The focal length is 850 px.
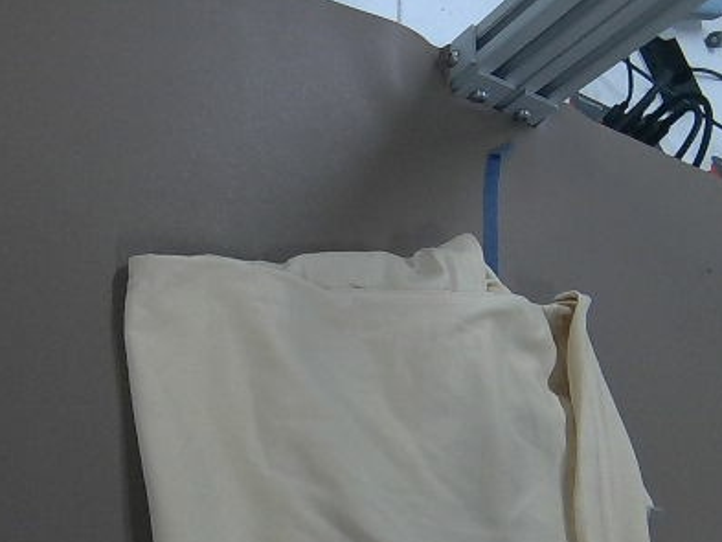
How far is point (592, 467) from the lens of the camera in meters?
0.45

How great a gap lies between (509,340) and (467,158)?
0.11 metres

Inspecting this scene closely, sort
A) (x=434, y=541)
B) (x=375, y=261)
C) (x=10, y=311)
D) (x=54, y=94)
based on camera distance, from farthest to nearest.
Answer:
(x=375, y=261), (x=434, y=541), (x=54, y=94), (x=10, y=311)

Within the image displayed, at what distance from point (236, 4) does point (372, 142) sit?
3.83 inches

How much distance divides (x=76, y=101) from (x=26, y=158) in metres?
0.04

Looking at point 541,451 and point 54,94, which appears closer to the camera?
point 54,94

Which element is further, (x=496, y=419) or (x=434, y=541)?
(x=496, y=419)

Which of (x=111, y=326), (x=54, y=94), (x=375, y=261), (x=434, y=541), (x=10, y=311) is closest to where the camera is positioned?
(x=10, y=311)

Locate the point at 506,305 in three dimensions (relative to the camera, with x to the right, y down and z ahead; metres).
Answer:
(0.073, 0.018, 0.439)

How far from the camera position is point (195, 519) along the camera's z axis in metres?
0.33

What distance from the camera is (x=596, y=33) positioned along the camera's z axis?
44.9 cm

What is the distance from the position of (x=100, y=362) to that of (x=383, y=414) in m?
0.14

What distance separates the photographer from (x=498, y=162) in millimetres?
502

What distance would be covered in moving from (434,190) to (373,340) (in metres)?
0.10

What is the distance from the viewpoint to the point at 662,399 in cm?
50.9

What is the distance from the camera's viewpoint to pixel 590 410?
0.46 m

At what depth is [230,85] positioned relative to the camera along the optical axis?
16.37 inches

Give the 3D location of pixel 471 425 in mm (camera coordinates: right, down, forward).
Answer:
(54, 76, 419)

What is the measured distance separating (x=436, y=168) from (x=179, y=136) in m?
0.15

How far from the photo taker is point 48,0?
37.7cm

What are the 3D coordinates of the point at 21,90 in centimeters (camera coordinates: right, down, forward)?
(-14.2, -7.5, 35.4)

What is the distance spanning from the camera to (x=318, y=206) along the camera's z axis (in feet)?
1.38

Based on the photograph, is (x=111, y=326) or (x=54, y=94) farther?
(x=54, y=94)
